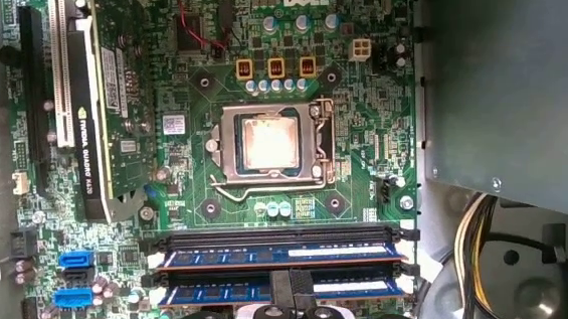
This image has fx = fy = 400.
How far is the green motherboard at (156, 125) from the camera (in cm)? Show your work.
Actual size ≈ 24.3 cm
Edges: (11, 131), (413, 117)
Size in the image = √((413 − 11)² + (131 − 117)²) = 402 px
Depth = focal length × actual size ÷ size in the image = 400 × 24.3 ÷ 402 = 24.2 cm
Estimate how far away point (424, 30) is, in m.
0.240
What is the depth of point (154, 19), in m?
0.235
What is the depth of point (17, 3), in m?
0.234
